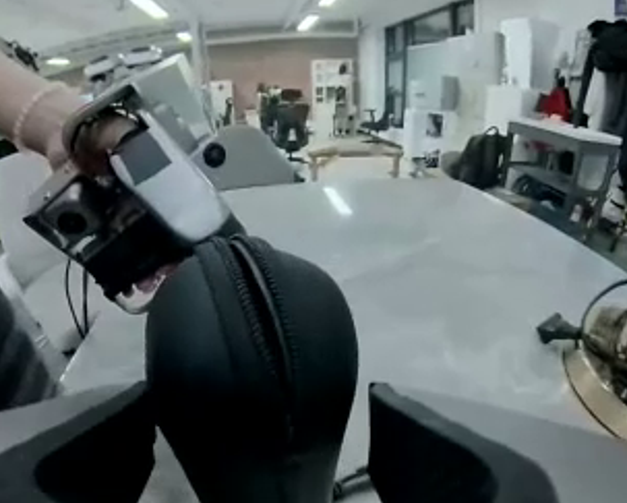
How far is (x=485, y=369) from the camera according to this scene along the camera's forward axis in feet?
0.788

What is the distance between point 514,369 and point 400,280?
15.1 centimetres

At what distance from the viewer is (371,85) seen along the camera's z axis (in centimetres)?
468.6

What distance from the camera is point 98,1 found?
96.84 inches

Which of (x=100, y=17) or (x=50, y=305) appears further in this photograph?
(x=100, y=17)

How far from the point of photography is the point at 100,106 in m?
0.145

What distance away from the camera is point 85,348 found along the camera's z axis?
9.44 inches

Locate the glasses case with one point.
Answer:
(257,383)

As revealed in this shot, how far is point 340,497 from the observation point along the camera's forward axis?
0.514ft

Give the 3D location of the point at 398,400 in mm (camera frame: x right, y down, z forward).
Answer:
(27, 45, 91)

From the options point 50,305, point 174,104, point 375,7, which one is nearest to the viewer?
point 174,104

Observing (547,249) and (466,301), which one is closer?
(466,301)

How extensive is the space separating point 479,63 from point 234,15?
3576 mm

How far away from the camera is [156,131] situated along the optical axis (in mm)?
132

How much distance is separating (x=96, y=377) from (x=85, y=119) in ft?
0.676

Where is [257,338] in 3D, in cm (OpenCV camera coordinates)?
(-1.6, 2.6, 8.9)

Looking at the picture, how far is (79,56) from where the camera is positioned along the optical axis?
334.0cm

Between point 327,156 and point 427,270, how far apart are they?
0.929 meters
